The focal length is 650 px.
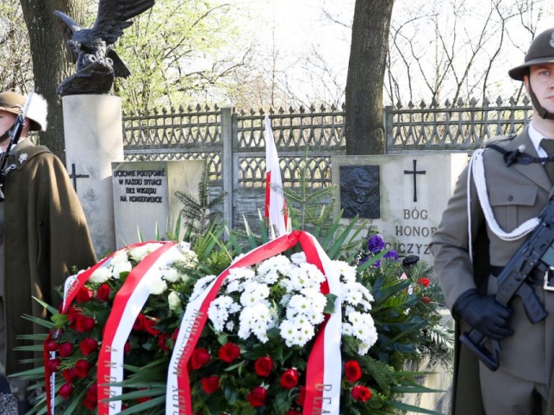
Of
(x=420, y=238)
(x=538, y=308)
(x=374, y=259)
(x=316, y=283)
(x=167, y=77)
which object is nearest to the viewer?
(x=538, y=308)

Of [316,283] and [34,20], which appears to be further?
[34,20]

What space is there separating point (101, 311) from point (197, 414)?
33.1 inches

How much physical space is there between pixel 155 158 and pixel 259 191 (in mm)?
2343

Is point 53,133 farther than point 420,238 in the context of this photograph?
Yes

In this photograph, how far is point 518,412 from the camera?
7.60ft

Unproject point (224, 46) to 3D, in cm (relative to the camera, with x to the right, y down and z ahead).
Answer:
(-149, -461, 1877)

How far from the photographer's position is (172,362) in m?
2.66

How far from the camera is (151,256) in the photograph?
10.6ft

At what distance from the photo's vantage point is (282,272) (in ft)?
9.25

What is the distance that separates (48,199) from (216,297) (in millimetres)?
1768

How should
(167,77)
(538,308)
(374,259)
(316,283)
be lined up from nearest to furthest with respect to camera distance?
(538,308)
(316,283)
(374,259)
(167,77)

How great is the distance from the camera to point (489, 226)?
2.38 m

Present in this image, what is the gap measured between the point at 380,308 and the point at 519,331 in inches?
32.7

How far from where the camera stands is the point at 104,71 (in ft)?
21.1

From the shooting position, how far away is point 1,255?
13.9 feet

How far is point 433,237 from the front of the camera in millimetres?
2606

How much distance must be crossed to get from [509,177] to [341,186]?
438 centimetres

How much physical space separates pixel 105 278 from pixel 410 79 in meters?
19.3

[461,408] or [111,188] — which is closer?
[461,408]

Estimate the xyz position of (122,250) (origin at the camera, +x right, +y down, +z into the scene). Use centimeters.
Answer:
(-84, 23, 364)

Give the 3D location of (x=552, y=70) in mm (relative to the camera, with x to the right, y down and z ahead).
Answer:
(1001, -499, 2321)

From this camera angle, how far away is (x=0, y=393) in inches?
206
